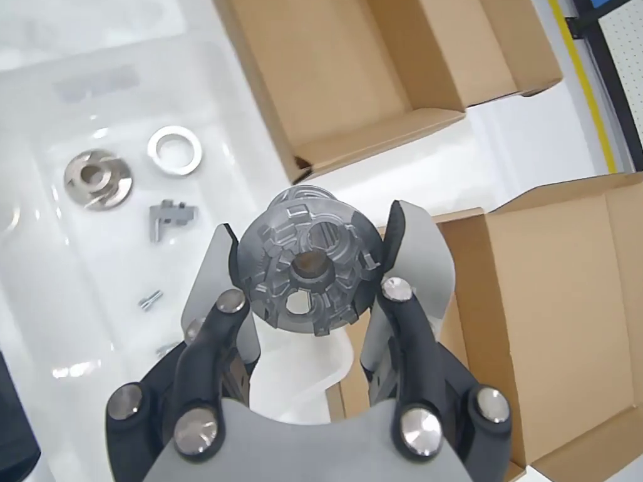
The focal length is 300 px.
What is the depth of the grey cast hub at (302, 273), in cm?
11.3
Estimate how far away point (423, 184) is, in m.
0.390
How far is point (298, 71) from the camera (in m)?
0.356
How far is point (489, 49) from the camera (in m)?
0.424
